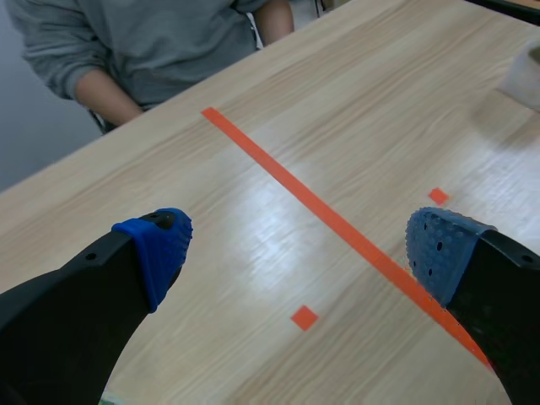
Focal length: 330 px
<question>what depth is the spot at (386, 207) at
(Unit: millimeters) Just the number.</question>
<answer>390</answer>
<question>Estimate the distance from the camera to the spot at (458, 365). (Unit: millimeters) Just the number.</question>
<answer>296</answer>
<question>Which is closer to the camera if you compare the spot at (87, 332) and the spot at (348, 230)?</question>
<answer>spot at (87, 332)</answer>
<question>what depth is the spot at (270, 171) at
(Unit: millimeters) Just the number.</question>
<answer>430</answer>
<question>depth check: the spot at (335, 227) vs the spot at (245, 384), which is farther</question>
<answer>spot at (335, 227)</answer>
